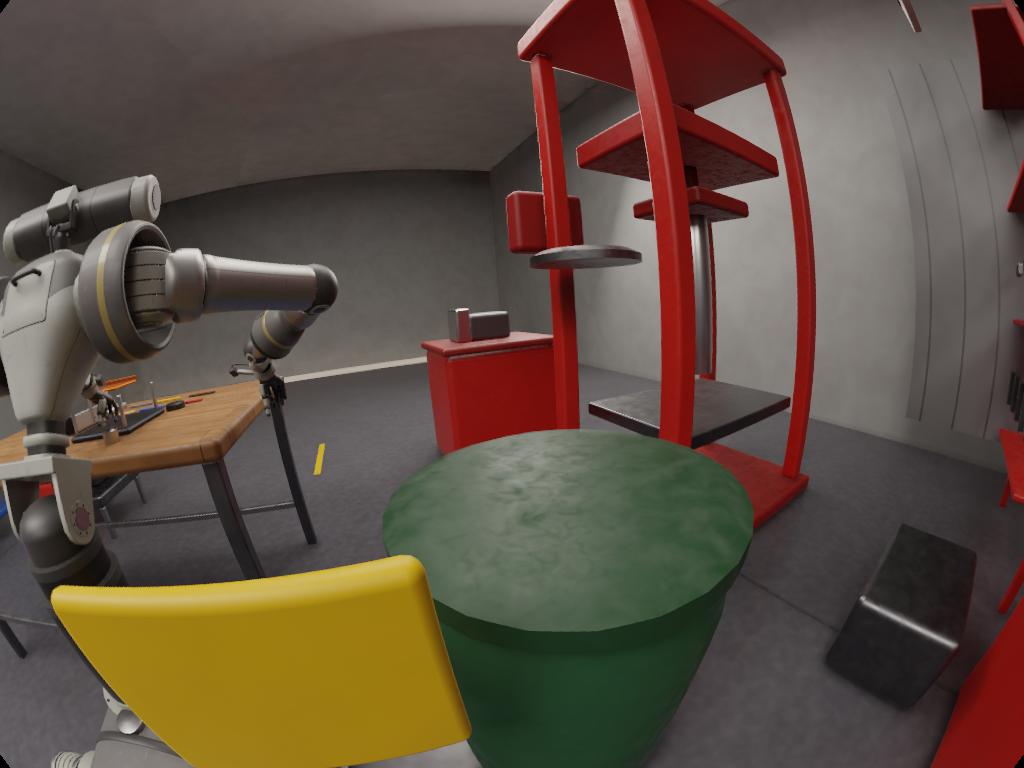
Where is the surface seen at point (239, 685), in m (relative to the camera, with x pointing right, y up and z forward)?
(-0.218, -0.241, 0.179)

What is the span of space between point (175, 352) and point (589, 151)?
9081 millimetres

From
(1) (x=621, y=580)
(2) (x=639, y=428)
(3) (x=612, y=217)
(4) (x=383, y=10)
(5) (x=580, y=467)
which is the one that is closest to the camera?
(1) (x=621, y=580)

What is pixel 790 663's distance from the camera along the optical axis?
0.730 metres

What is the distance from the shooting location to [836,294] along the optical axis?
2.322 meters

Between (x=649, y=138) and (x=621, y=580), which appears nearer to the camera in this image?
(x=621, y=580)

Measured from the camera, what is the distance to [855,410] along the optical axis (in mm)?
2287

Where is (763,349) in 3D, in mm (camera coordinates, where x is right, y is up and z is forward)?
(2448, 336, 3143)

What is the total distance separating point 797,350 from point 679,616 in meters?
1.872

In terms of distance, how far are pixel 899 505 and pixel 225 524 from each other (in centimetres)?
292.1

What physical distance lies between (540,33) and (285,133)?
578.5 cm

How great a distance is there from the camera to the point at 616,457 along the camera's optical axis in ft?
2.184

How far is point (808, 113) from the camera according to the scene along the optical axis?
2004 millimetres

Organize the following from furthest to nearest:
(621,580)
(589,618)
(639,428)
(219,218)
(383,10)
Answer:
1. (219,218)
2. (383,10)
3. (639,428)
4. (621,580)
5. (589,618)

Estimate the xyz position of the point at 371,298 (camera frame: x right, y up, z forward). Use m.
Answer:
(-3.091, 1.881, 7.853)

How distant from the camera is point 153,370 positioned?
5.890 m

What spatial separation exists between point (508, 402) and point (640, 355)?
10.033 feet

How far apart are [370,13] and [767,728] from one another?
5616mm

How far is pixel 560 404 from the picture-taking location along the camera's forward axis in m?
1.812

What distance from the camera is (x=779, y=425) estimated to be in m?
2.679

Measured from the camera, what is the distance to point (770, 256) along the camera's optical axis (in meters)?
2.866

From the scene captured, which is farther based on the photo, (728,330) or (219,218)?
(219,218)

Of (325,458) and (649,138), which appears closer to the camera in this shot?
(649,138)
